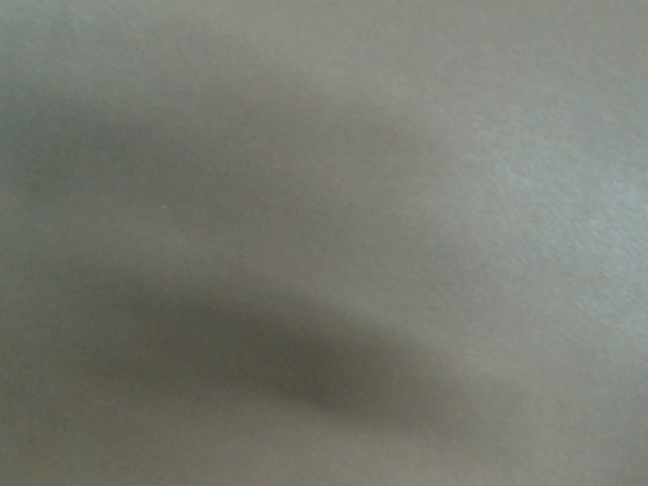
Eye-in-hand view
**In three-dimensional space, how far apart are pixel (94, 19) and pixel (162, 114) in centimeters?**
3.5 cm

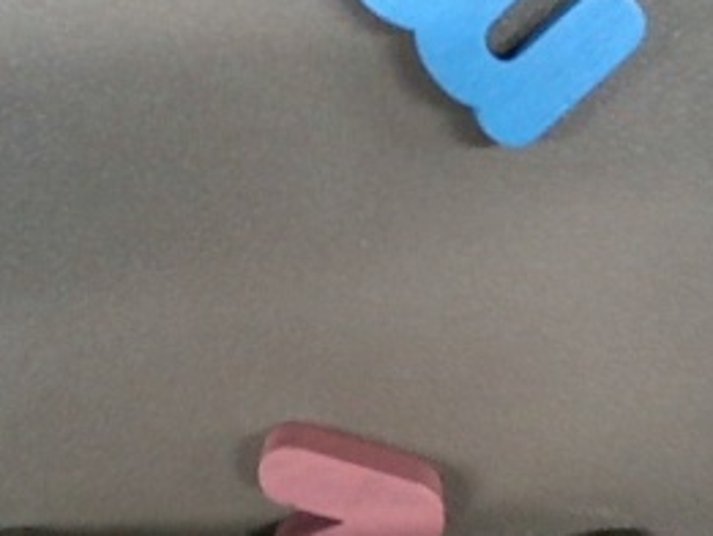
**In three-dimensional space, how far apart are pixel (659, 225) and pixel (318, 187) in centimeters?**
4.5 cm

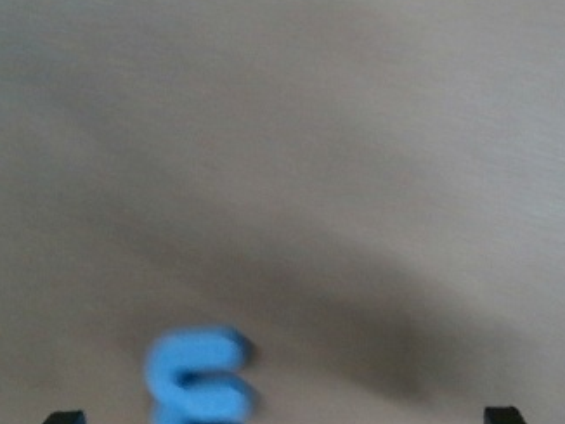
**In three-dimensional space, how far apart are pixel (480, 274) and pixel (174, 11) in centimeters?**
10.2 cm

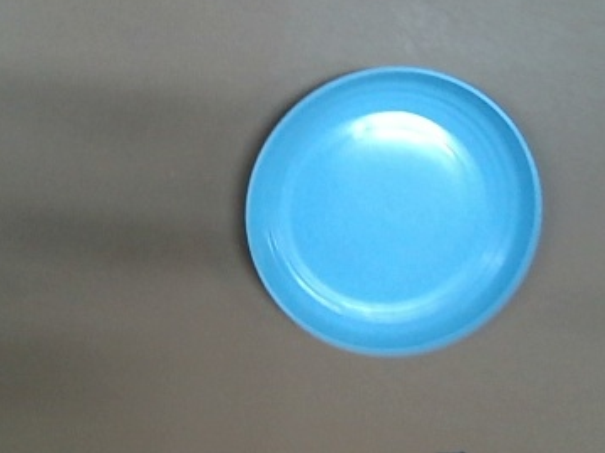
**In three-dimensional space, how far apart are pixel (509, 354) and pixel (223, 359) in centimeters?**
21.4 cm

